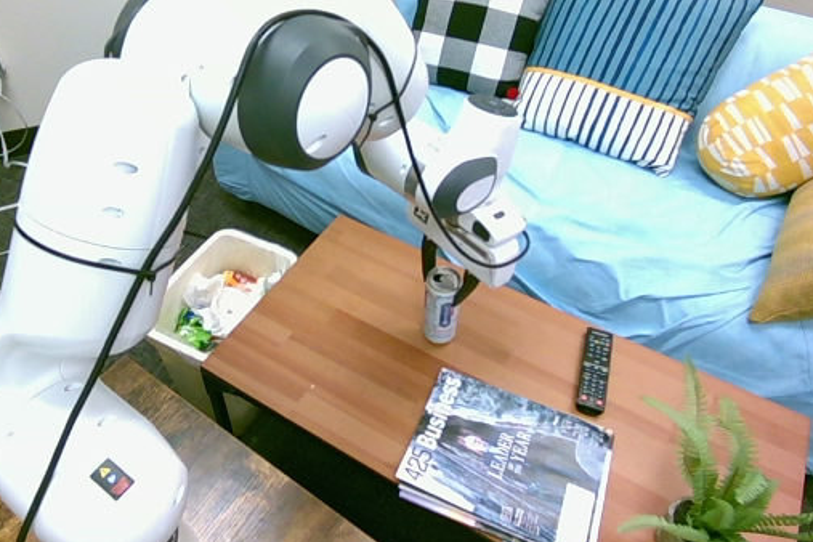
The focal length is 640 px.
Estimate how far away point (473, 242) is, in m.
0.917
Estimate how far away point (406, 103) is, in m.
0.582
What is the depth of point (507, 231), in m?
0.865
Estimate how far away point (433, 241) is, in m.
1.004
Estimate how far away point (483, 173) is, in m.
0.777
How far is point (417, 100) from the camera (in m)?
0.593
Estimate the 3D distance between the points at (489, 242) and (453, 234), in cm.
9.0
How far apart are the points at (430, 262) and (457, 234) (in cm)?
10.8
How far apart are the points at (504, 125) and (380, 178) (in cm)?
16.7
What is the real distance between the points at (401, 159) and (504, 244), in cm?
20.3
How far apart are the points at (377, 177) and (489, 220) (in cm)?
16.7
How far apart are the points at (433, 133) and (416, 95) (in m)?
0.223
